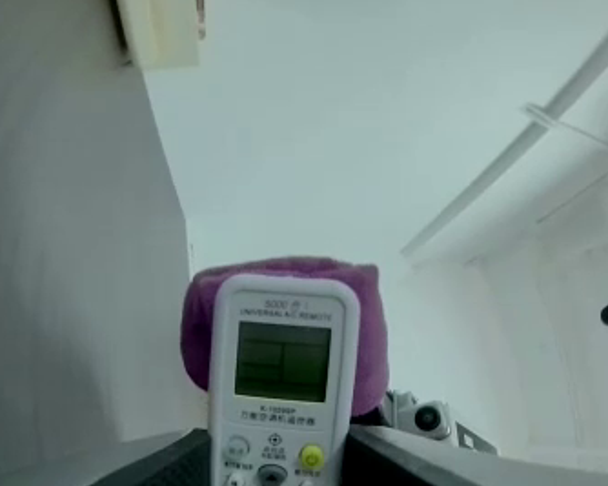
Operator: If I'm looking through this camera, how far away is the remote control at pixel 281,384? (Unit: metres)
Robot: Roughly 0.09 metres from the viewpoint.
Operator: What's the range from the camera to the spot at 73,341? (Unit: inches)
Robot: 7 inches or so.
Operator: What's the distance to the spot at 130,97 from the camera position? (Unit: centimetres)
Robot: Estimated at 42 centimetres.
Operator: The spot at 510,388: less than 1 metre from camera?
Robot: Nope
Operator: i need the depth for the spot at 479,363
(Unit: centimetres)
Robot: 199 centimetres or so.
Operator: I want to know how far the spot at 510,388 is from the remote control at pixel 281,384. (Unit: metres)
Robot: Straight line: 2.94 metres.
